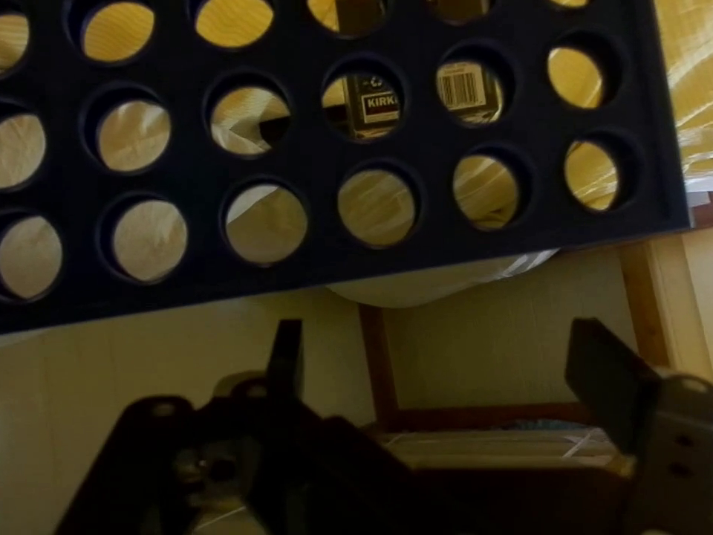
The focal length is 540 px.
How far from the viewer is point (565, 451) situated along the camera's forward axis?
1.528 metres

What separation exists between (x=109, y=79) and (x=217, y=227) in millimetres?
54

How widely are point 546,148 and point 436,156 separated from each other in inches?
1.38

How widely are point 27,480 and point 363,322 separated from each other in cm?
117.1

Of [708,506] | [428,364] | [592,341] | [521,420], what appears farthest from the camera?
[428,364]

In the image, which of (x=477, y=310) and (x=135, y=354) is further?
(x=477, y=310)

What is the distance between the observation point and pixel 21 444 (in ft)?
3.802

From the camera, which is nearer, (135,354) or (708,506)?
(708,506)

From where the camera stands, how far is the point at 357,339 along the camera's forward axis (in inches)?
77.21

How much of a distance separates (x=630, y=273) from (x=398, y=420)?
95.6 cm

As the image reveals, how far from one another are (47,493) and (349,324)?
1.046 m

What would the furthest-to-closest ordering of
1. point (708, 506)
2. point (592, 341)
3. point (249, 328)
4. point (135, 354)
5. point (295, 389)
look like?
point (249, 328), point (135, 354), point (592, 341), point (295, 389), point (708, 506)

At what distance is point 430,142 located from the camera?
0.555ft

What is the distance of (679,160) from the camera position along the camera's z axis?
0.175 metres

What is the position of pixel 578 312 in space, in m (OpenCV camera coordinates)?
(0.683, 0.139, 1.704)

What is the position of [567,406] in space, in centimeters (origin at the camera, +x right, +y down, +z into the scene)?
(65.1, 43.0, 170.7)

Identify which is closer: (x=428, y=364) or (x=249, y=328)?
(x=249, y=328)

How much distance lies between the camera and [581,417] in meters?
1.688

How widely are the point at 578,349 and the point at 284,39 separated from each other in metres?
0.126

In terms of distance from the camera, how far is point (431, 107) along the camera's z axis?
16.9 cm

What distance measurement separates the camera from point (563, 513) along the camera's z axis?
0.085 meters

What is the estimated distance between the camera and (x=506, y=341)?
1.818m

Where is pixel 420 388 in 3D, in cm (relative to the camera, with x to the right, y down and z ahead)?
(23.1, 44.5, 200.0)
